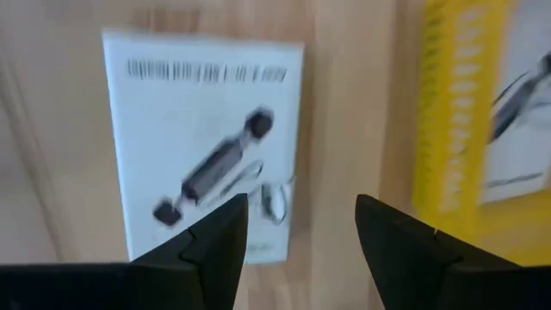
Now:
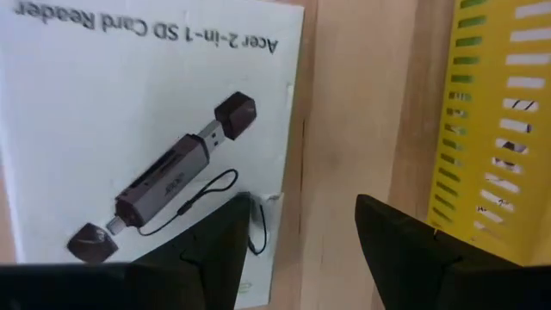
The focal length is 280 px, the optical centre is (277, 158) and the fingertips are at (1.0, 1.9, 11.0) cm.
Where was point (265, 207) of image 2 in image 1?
[284, 188]
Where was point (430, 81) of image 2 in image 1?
[410, 76]
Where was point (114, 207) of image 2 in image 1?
[180, 189]
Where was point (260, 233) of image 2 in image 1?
[281, 207]
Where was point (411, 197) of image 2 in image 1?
[400, 177]
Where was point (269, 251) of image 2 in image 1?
[286, 221]
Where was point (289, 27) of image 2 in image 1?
[293, 59]
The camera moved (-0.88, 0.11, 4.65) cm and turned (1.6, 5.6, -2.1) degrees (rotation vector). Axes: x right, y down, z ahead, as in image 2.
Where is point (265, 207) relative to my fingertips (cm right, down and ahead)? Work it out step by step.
Same point in image 1: (284, 188)
Lens distortion: small
Corrected for the turn = (284, 188) rotated by (-1.6, -5.6, 2.1) degrees = (255, 196)
Disparity in y = 196 - 207 = -11 px
Pixels from centre = 196 - 158 = 38 px
Depth = (focal length * move down - pixels from centre * move ahead) / disparity = (280 * 0.11 - 38 * 4.65) / (-11) = (30.8 - 176.7) / (-11) = -145.9 / (-11) = 13.3 cm
Right of the camera = (x - centre x) * depth / focal length = (265 - 277) * 13.3 / 280 = -0.6 cm
Down from the camera = (y - centre y) * depth / focal length = (207 - 158) * 13.3 / 280 = 2.3 cm
Offset = (right, down, depth) - fingertips = (-0.6, 2.3, 13.3) - (1.0, 1.9, 11.0) = (-1.6, 0.4, 2.3) cm
Would closing now pinch that exact spot? no
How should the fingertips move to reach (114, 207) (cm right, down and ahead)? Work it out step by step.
Same point in image 1: (180, 189)
Lens distortion: small
Corrected for the turn = (180, 189) rotated by (-1.6, -5.6, 2.1) degrees = (146, 194)
Disparity in x = 146 - 114 = 32 px
Pixels from centre = 146 - 277 = -131 px
Depth = (focal length * move right - pixels from centre * move ahead) / disparity = (280 * (-0.88) - (-131) * 4.65) / 32 = (-246.4 - (-609.15)) / 32 = 362.75 / 32 = 11.3 cm
Right of the camera = (x - centre x) * depth / focal length = (114 - 277) * 11.3 / 280 = -6.6 cm
Down from the camera = (y - centre y) * depth / focal length = (207 - 158) * 11.3 / 280 = 2.0 cm
Offset = (right, down, depth) - fingertips = (-6.6, 2.0, 11.3) - (1.0, 1.9, 11.0) = (-7.6, 0.1, 0.3) cm
Would closing now pinch that exact spot? no
